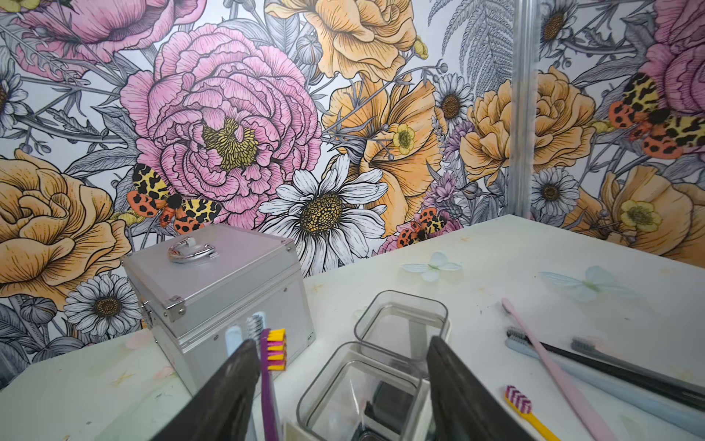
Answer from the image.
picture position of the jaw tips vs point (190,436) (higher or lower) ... higher
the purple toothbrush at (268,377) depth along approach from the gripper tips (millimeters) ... 29
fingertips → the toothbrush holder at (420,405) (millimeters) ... 121
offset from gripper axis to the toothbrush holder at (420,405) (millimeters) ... 53 to the right / 102 down
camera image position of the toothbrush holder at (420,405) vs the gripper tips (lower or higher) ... lower
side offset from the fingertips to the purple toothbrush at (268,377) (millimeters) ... 46 to the left
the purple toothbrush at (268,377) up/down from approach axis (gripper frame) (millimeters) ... 62 down
